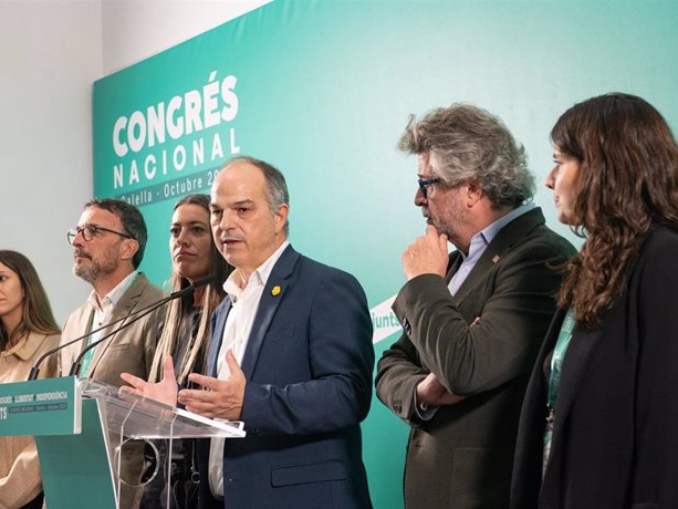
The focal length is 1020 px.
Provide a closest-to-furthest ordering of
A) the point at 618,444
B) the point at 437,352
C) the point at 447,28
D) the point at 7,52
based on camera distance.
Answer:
the point at 618,444, the point at 437,352, the point at 447,28, the point at 7,52

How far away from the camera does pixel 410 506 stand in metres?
2.58

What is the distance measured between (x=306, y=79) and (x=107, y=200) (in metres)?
1.19

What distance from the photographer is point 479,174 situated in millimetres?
2697

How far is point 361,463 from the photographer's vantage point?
9.86 feet

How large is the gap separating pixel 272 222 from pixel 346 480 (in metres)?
0.85

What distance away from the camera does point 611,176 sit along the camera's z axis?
2080mm

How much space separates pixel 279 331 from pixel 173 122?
11.1 feet

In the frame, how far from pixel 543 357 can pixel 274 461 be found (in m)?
0.97

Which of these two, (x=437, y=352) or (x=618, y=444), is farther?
(x=437, y=352)

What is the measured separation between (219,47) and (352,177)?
1491 mm

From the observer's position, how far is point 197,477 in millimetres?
3178

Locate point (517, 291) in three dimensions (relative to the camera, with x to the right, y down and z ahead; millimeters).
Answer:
(441, 92, 2515)

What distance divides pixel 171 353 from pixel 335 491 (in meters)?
1.11

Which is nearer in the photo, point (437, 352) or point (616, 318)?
point (616, 318)

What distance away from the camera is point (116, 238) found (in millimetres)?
4496

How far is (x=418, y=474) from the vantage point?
8.44ft

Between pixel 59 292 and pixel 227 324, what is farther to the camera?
pixel 59 292

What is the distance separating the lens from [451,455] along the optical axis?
2507mm

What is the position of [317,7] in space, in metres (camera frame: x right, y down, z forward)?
(-0.10, -1.22, 5.02)

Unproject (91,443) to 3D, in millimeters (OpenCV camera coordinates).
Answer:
(-583, 443, 2385)

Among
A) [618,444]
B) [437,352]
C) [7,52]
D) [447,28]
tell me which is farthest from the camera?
[7,52]

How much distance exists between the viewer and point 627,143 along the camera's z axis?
209 centimetres
